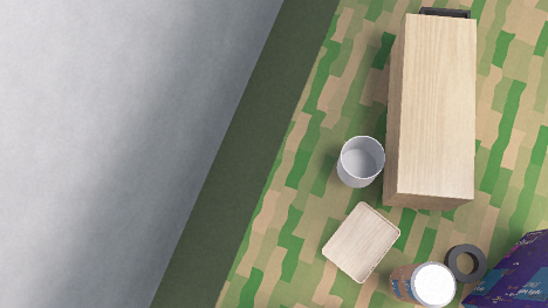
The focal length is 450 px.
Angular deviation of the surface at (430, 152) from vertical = 90 deg
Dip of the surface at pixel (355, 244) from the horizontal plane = 0 deg
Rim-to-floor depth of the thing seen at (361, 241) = 0.8 centimetres
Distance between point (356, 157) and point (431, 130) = 13.2 centimetres
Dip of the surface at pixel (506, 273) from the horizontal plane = 90 deg
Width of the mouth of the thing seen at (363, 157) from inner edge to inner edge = 6.0 centimetres
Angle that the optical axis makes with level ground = 74 deg
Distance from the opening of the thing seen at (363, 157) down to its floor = 6.1 centimetres
